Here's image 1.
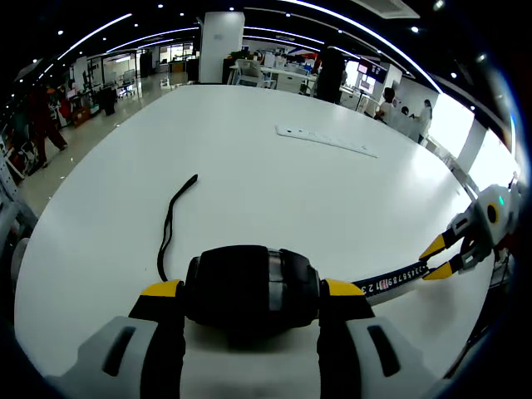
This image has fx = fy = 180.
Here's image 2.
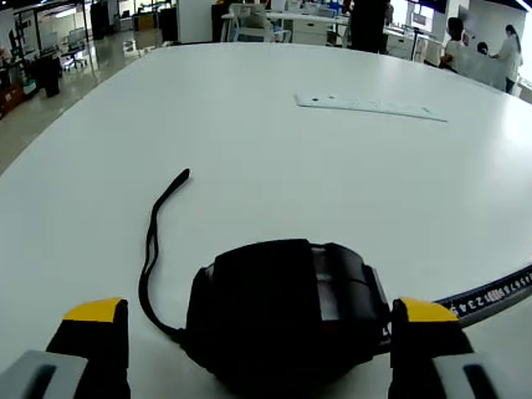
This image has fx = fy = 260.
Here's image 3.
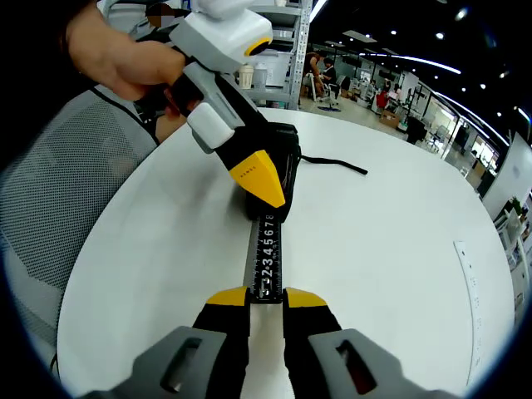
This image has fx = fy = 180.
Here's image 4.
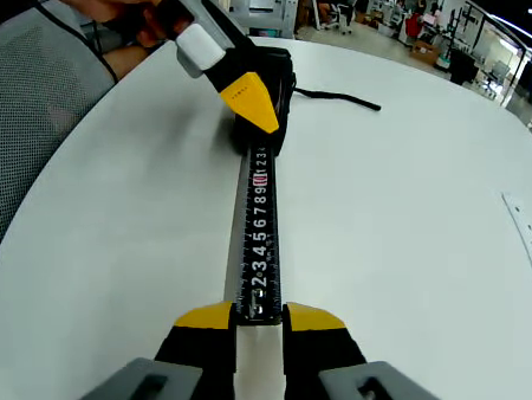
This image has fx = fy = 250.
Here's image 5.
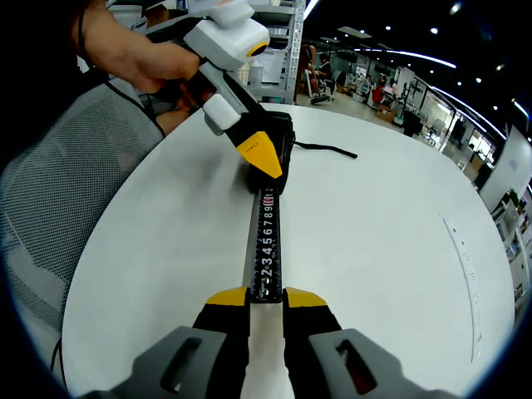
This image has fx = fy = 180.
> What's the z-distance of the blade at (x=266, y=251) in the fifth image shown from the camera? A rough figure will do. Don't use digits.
one hundred thirty-seven millimetres
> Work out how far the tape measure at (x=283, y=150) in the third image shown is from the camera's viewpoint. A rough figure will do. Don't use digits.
one hundred thirty-nine millimetres
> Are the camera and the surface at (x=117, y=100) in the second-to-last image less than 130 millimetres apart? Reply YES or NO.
NO
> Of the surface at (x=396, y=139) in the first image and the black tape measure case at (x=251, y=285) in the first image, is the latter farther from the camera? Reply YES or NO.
NO
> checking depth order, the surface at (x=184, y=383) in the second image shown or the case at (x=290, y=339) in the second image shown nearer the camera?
the case at (x=290, y=339) in the second image shown
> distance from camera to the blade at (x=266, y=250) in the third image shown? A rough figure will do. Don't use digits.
one hundred thirty-nine millimetres
